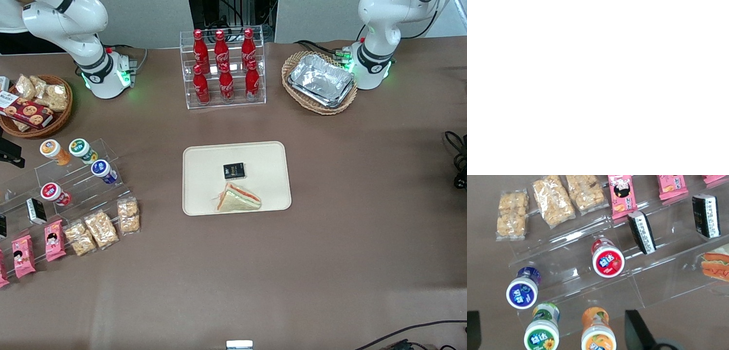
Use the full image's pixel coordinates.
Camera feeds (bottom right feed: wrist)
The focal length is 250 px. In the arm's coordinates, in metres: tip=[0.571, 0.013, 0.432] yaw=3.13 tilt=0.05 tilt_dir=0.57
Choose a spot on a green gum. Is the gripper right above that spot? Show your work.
Green gum: pixel (542, 333)
Where the gripper would land: (574, 222)
Error right in the picture ≈ -0.046 m
Error up in the picture ≈ -0.144 m
Picture right, in the arm's axes = (cos(yaw), sin(yaw)) = (cos(3.13), sin(3.13)) = (-1.000, 0.012)
Picture up, in the arm's axes = (-sin(yaw), cos(yaw)) = (-0.012, -1.000)
Move = error right × picture right + error up × picture up = -0.046 × (-1.000, 0.012) + (-0.144) × (-0.012, -1.000) = (0.048, 0.143) m
New position = tip + move = (0.571, 0.013) + (0.048, 0.143) = (0.619, 0.156) m
Distance to move = √(0.048² + 0.143²) = 0.151 m
Lined up (within 0.02 m)? 0.151 ≥ 0.02, so no
